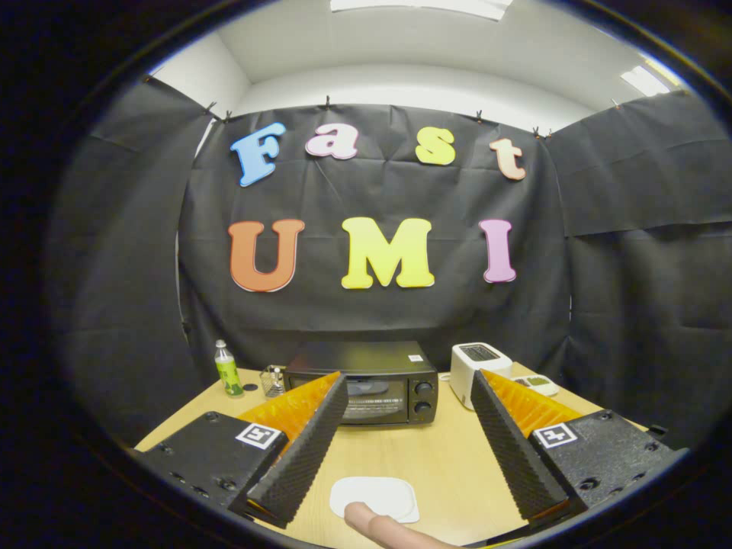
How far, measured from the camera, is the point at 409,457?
1.232 feet

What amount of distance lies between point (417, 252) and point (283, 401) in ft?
2.97

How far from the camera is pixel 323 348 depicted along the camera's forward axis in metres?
0.65

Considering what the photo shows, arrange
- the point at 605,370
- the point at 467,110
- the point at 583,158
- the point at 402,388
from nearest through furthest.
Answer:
the point at 402,388 < the point at 605,370 < the point at 583,158 < the point at 467,110

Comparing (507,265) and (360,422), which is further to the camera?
(507,265)

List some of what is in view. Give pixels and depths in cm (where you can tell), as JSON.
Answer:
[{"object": "white plate", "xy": [374, 496]}, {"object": "wooden table", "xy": [442, 457], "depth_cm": 36.0}, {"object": "small clear glass", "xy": [271, 380]}, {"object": "white toaster", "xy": [463, 375], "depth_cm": 57.8}, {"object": "green-labelled bottle", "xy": [226, 369], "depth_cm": 59.5}, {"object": "black toaster oven", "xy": [374, 384], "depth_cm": 47.3}]

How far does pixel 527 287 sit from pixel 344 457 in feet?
3.40

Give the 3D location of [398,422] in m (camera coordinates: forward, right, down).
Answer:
(0.494, 0.060, 0.402)

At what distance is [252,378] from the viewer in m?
0.78

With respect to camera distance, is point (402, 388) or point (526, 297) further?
point (526, 297)

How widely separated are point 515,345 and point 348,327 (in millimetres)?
744

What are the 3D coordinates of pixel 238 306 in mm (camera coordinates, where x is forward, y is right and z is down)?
(883, -507, 136)

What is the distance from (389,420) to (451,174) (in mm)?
1114

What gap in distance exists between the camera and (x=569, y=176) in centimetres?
87.9

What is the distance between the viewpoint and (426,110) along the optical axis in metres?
1.04

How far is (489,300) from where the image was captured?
92.8cm

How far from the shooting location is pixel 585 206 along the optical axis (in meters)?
0.81

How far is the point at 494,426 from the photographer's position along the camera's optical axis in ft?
0.28
